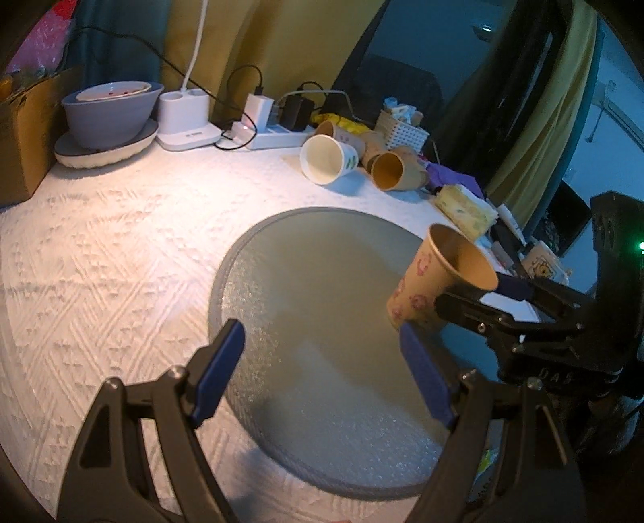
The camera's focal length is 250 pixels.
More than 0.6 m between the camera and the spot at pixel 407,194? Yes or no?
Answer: no
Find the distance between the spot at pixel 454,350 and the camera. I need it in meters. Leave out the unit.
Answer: 0.225
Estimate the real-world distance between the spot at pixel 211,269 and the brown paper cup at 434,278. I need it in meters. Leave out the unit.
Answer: 0.177
